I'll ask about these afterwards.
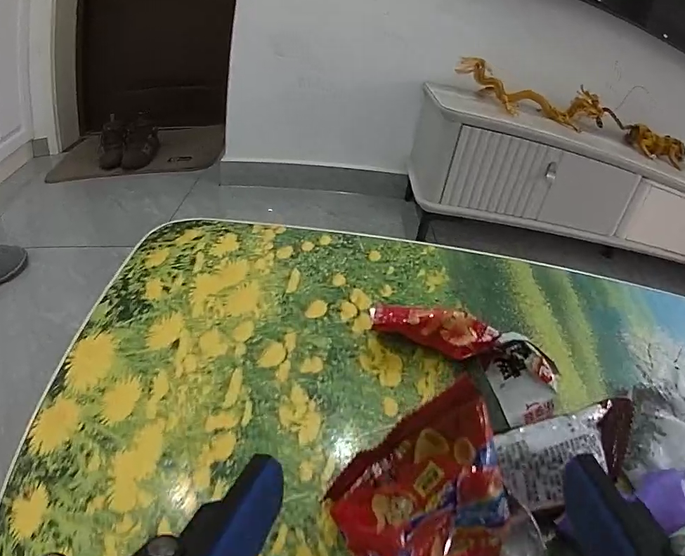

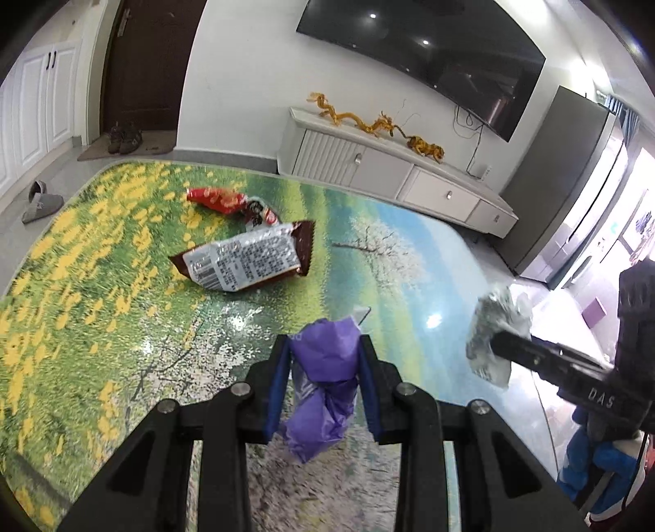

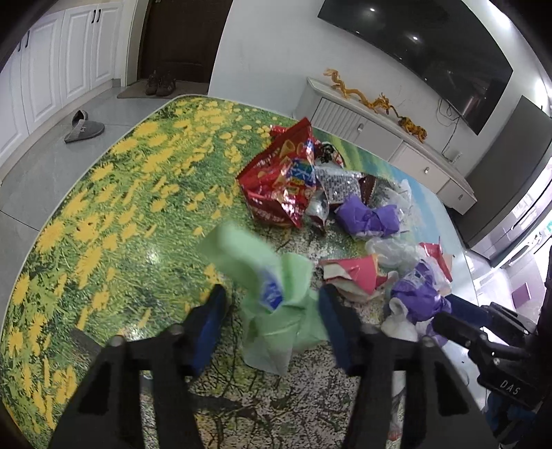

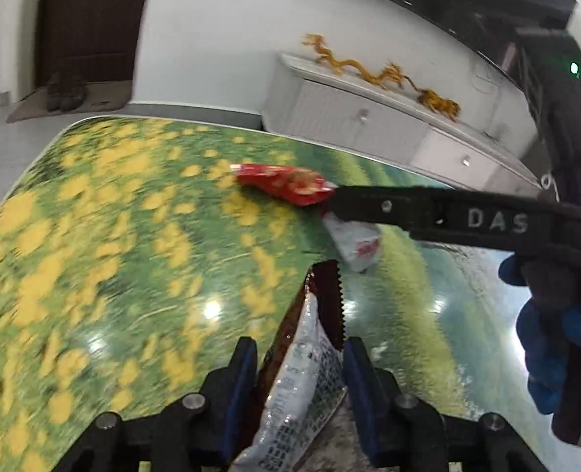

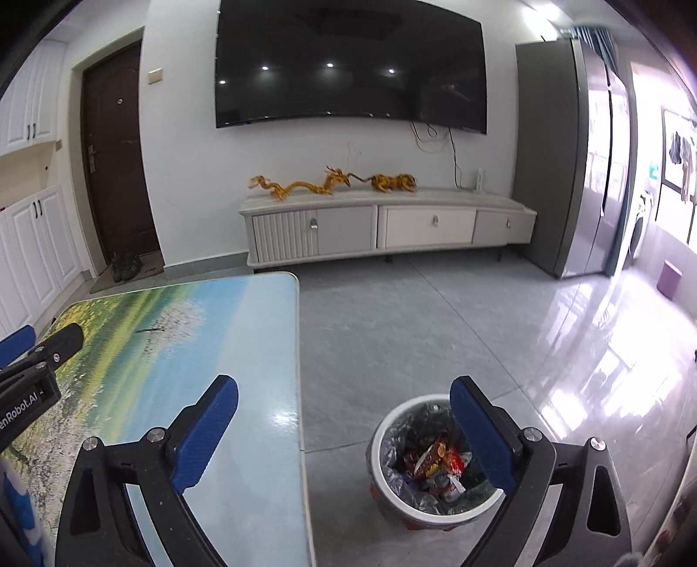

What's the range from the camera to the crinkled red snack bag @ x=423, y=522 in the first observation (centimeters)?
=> 11.1
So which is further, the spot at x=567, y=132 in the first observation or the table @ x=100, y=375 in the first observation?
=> spot at x=567, y=132 in the first observation
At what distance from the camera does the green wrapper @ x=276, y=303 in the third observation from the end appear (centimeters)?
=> 9.8
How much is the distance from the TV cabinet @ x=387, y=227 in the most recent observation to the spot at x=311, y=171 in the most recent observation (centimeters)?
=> 51.0
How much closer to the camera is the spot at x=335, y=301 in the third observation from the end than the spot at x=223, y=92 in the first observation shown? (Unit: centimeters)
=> 166.2
